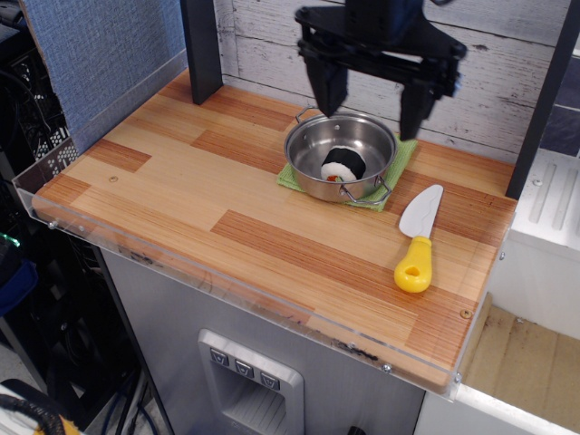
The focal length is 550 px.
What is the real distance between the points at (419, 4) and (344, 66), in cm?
5.4
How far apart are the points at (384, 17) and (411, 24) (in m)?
0.030
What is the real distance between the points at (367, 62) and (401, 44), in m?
0.028
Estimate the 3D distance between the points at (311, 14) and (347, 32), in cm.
3.2
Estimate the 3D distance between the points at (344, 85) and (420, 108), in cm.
7.1
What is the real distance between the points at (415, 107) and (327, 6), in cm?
8.0
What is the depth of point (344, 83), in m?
0.366
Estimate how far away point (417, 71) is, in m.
0.304
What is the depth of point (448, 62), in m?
0.294
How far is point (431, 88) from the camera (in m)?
0.306
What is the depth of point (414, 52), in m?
0.293
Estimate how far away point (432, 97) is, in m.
0.315
